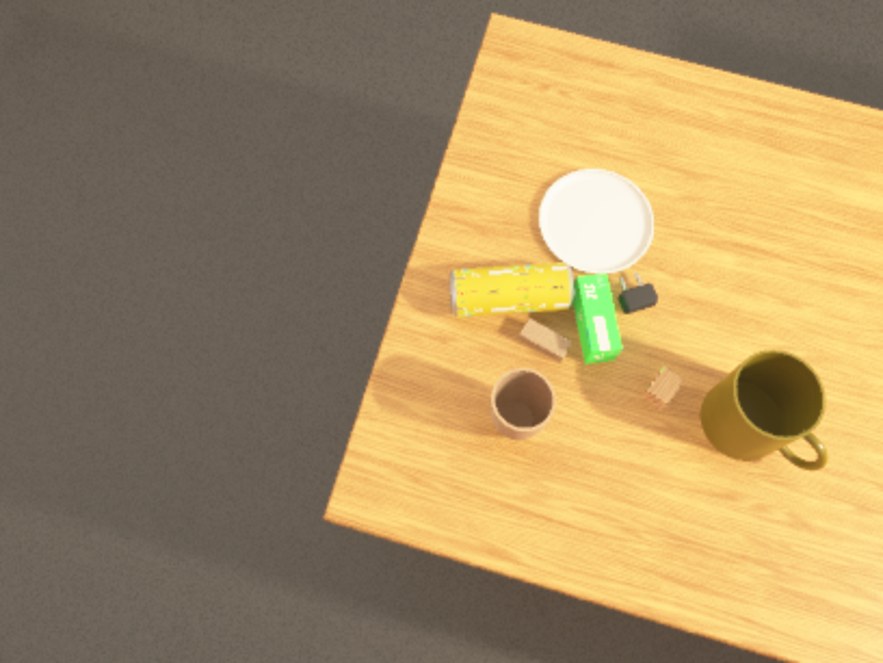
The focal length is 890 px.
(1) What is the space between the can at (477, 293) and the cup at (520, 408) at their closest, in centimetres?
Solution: 8.6 cm
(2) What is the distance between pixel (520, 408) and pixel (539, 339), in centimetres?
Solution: 7.9 cm
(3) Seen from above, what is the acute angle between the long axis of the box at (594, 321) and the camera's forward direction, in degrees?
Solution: 9 degrees
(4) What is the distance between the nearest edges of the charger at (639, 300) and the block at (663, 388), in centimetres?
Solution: 7.3 cm
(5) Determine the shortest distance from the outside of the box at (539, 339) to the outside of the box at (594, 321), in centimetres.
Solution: 1.3 cm
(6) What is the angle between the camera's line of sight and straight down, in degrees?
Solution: 18 degrees
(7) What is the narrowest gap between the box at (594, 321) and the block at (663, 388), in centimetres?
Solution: 4.7 cm
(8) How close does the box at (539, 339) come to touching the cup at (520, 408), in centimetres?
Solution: 5.5 cm
